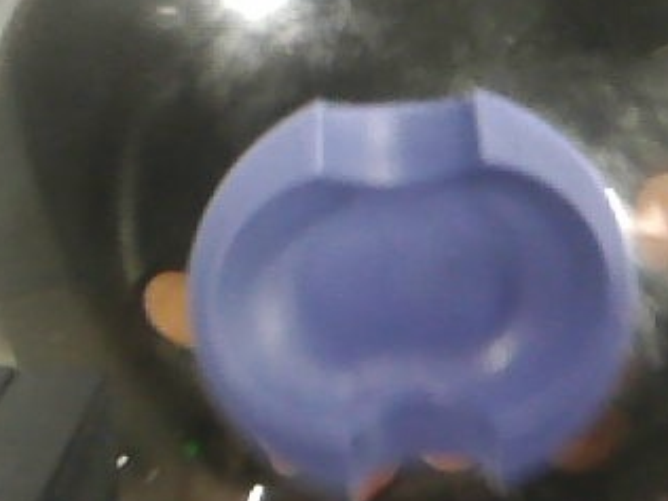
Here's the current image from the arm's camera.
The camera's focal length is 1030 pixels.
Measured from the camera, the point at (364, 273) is 6 inches away.
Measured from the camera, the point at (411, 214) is 6 inches away.
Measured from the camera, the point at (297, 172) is 6 inches away.
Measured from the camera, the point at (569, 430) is 6 inches away.
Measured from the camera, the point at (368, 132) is 6 inches away.
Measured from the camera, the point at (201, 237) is 6 inches away.
